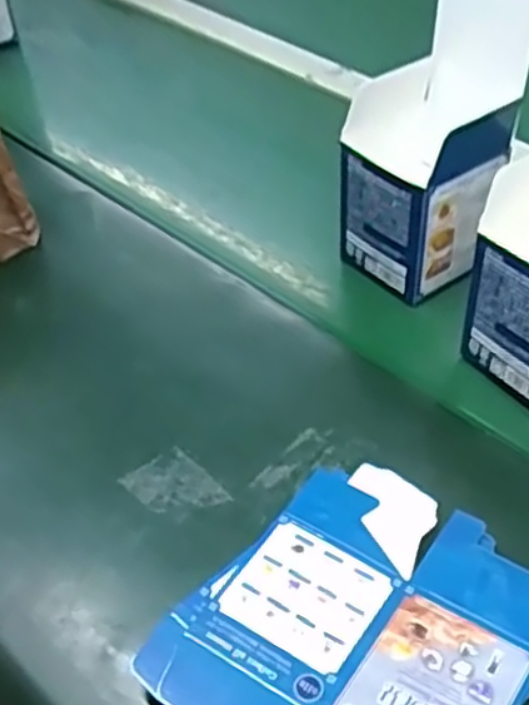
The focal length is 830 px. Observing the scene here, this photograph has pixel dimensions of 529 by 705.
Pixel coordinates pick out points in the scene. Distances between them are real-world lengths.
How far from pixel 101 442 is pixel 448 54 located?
335mm

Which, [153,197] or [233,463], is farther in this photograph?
[153,197]

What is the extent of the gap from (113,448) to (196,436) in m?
0.05

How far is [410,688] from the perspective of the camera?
381 millimetres

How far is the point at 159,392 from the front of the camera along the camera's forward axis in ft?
1.82

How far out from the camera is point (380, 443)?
0.52 meters

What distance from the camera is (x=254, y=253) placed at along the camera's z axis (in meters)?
0.66

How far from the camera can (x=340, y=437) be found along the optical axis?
1.706 ft

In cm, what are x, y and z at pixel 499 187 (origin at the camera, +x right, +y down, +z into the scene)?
(13.7, -9.1, 50.7)

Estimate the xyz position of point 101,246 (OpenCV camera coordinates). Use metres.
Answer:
(-0.124, -0.075, 0.678)

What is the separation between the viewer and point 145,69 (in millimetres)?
987

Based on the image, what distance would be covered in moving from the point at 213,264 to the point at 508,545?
0.32 m

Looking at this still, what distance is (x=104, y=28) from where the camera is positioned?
99.9 cm

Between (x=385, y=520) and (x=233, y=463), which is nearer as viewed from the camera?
(x=385, y=520)

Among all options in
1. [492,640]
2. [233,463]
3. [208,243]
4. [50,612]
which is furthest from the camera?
[208,243]

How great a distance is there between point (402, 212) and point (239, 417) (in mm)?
174

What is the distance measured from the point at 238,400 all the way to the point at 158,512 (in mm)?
98

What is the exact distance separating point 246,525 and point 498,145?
294 mm

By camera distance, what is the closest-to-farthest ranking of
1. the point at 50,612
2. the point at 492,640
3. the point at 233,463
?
the point at 492,640, the point at 50,612, the point at 233,463

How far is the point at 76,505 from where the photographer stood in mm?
494

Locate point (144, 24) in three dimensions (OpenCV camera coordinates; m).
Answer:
(-0.129, -0.344, 1.014)

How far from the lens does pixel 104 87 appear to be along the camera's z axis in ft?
3.15

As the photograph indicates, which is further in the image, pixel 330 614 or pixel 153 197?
pixel 153 197
